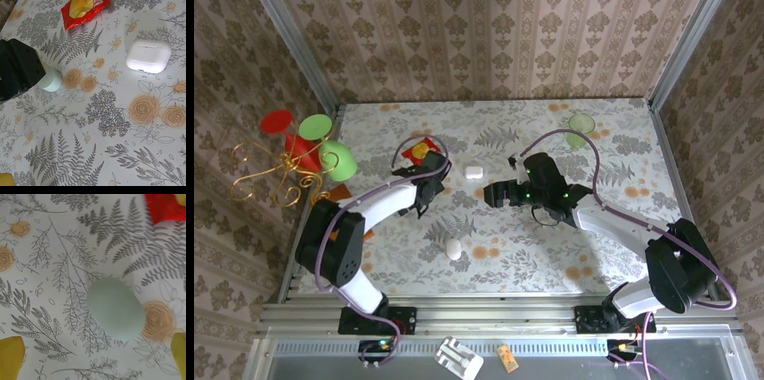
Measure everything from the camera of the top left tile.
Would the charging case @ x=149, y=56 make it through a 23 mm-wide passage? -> no
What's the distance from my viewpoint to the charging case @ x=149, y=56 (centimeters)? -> about 23.9 cm
